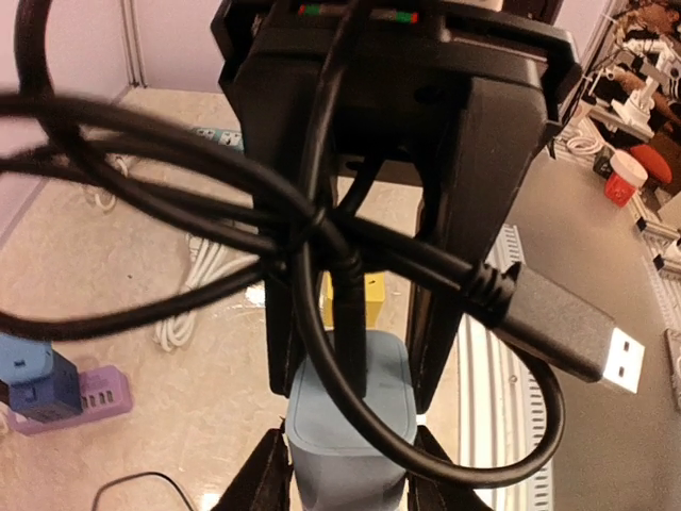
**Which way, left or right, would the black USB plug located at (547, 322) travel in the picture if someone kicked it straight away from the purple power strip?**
right

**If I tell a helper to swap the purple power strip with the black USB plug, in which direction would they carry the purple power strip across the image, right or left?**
right

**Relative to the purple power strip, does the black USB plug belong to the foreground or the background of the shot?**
the foreground

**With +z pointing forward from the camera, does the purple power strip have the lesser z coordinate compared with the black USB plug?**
no

